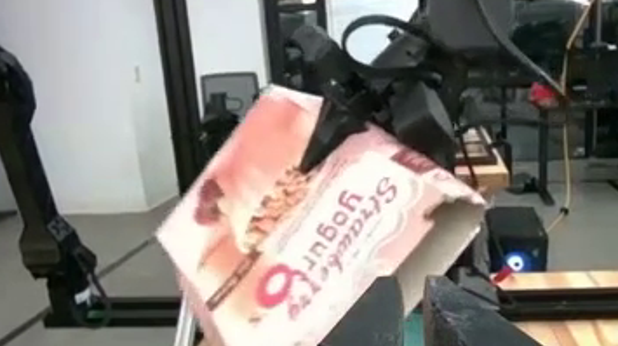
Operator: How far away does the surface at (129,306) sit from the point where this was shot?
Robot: Roughly 37.0 in.
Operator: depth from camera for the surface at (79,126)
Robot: Roughly 175.8 in.
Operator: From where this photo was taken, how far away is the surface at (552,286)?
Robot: Roughly 34.3 in.
